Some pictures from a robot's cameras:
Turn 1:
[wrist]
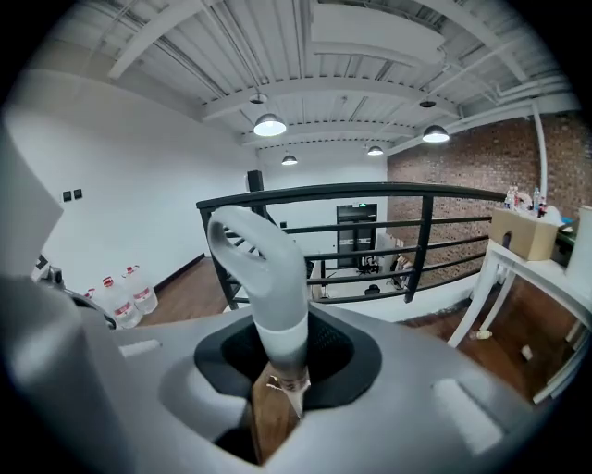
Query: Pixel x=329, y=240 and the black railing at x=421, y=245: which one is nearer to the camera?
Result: the black railing at x=421, y=245
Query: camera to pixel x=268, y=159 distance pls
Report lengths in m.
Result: roughly 5.47 m
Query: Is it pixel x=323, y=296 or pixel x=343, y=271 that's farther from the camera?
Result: pixel x=343, y=271
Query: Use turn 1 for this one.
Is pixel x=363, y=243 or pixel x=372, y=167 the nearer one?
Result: pixel x=372, y=167
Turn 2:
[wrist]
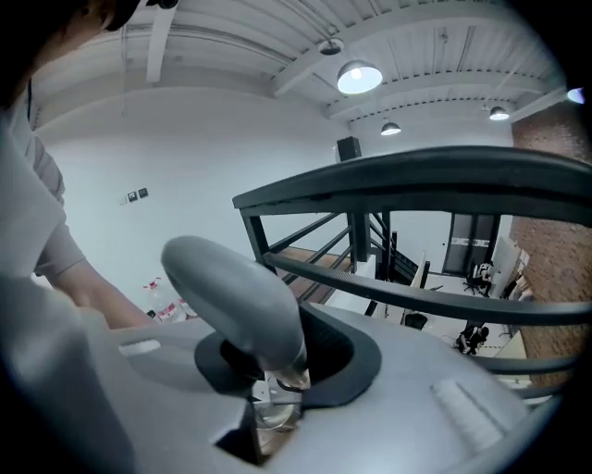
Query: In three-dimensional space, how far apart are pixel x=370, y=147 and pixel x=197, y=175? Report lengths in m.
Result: roughly 5.15 m
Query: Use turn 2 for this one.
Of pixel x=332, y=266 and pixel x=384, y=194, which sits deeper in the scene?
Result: pixel x=332, y=266
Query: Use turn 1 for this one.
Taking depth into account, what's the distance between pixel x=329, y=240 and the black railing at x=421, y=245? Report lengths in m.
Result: roughly 5.69 m
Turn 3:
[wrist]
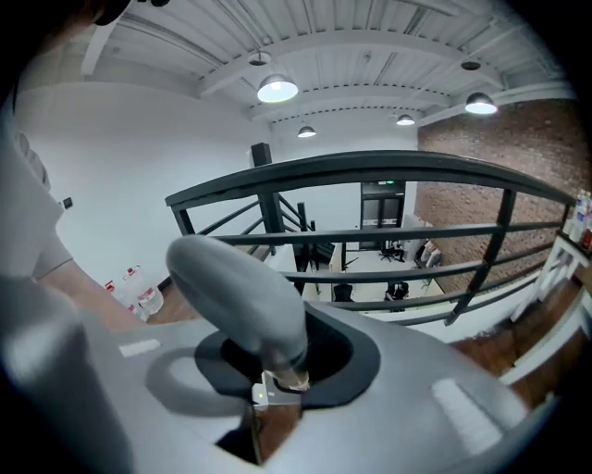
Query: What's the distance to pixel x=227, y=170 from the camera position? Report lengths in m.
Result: roughly 2.61 m
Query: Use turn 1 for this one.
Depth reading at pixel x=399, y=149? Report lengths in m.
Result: roughly 4.05 m
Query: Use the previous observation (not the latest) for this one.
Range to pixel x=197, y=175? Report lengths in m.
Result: roughly 1.36 m
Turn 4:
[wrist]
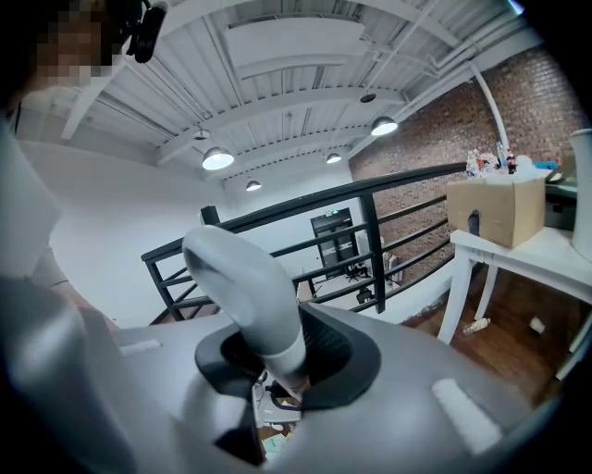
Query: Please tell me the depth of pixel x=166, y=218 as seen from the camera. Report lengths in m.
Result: roughly 2.22 m
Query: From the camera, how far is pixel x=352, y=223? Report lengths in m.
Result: roughly 6.33 m
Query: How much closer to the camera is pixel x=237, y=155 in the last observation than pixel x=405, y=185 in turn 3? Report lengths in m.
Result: 0.81 m
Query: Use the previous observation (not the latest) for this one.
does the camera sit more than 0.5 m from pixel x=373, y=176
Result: no
